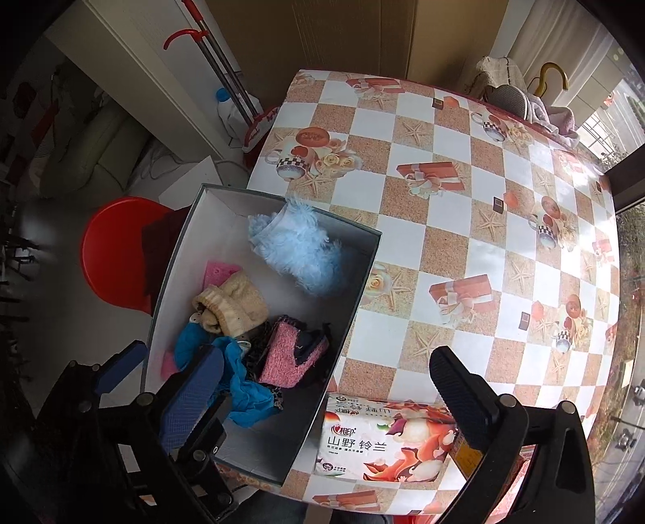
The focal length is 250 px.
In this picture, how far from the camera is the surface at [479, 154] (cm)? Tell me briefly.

Close to 31.1 cm.

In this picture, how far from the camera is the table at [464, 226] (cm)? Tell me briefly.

Close to 30.2 cm.

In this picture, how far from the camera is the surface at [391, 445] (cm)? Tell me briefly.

Close to 21.4 cm.

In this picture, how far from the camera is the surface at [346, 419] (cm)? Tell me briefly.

Close to 22.8 cm.

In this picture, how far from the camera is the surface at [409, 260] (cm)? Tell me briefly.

Close to 30.6 cm.

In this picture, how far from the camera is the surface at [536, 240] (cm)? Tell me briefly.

Close to 28.4 cm.

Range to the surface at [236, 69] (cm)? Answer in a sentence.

I'd say 71.8 cm.

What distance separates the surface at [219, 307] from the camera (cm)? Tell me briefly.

About 23.7 cm from the camera.

